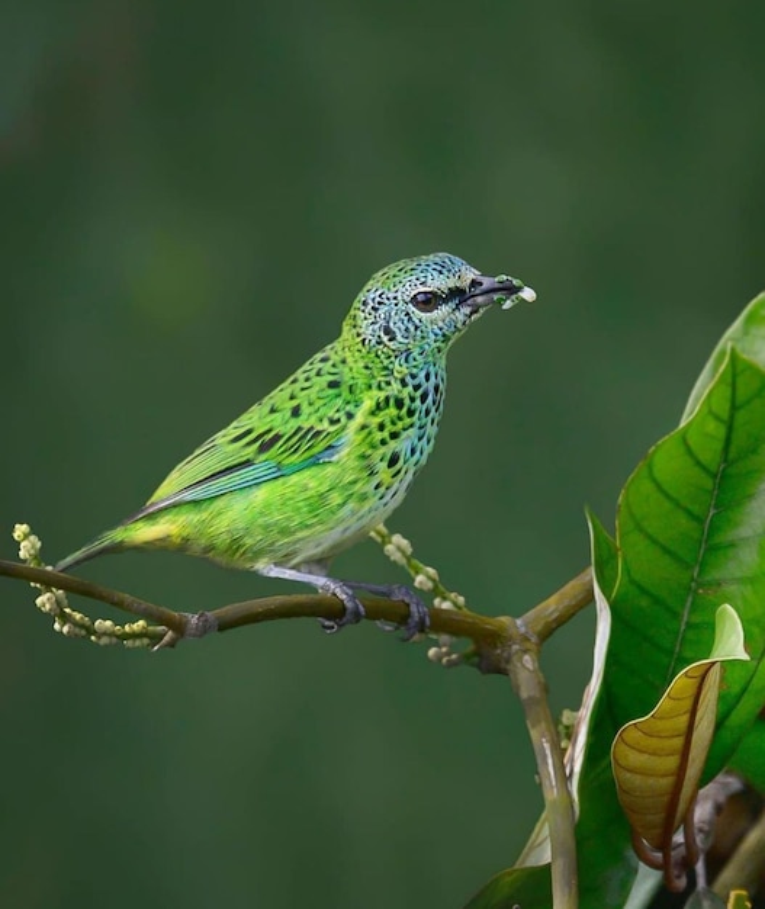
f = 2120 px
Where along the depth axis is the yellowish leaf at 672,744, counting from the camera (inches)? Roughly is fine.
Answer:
17 inches.
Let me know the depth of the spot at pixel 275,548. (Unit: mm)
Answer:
487 millimetres.
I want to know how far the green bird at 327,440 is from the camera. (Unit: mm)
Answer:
500 millimetres.
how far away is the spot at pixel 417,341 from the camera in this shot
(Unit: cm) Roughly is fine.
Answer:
49 centimetres.
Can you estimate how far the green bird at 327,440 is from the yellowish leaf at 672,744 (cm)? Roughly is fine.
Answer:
12 centimetres.
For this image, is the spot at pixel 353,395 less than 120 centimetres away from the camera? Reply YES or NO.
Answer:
YES.
